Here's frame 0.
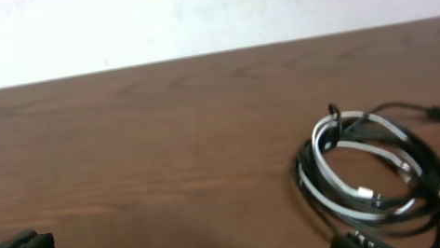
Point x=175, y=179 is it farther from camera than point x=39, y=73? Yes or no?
No.
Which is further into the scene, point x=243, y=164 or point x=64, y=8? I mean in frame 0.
point x=64, y=8
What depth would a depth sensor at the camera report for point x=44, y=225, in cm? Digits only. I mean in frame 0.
28.4
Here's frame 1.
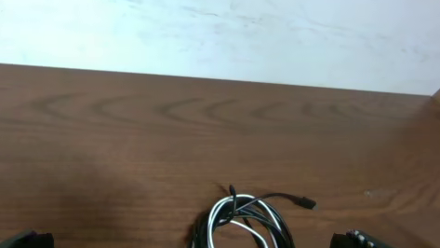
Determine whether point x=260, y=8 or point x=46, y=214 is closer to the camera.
point x=46, y=214
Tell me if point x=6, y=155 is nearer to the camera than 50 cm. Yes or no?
Yes.
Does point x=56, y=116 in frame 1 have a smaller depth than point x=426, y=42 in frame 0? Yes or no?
Yes.
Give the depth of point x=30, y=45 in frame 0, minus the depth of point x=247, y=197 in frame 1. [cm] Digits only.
7.7
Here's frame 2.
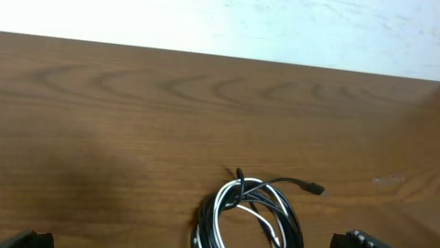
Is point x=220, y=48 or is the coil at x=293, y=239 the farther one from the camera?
point x=220, y=48
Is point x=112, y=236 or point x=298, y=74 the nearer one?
point x=112, y=236
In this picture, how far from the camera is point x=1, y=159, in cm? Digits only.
32.6
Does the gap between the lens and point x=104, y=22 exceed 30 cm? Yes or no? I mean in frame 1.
Yes.
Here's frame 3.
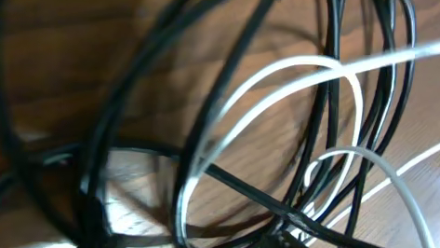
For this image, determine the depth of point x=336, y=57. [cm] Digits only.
15.5
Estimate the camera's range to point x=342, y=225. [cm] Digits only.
21.1
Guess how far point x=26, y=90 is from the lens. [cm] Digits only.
7.7
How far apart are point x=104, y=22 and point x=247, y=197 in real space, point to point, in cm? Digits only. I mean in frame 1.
35.9
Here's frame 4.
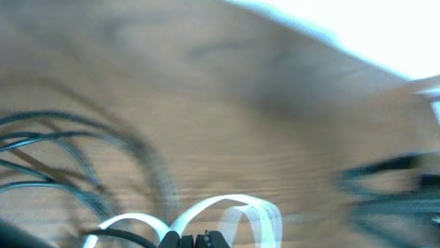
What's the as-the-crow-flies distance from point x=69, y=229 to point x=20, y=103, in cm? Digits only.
11.8
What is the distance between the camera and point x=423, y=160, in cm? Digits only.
28.2
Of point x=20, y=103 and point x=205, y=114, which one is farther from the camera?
point x=205, y=114
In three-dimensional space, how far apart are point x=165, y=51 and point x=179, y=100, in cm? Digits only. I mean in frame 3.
1.8
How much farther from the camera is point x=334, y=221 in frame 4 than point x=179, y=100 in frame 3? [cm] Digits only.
40.0
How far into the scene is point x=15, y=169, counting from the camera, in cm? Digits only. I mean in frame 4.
23.3
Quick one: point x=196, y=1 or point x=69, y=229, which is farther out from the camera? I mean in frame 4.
point x=196, y=1
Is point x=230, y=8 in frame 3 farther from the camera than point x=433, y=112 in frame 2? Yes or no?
No.
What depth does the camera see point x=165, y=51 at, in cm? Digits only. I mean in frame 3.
10.0
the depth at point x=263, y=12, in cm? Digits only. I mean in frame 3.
11.9
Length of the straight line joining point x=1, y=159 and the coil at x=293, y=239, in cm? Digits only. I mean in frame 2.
37.3
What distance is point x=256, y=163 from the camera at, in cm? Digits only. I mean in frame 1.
52.4
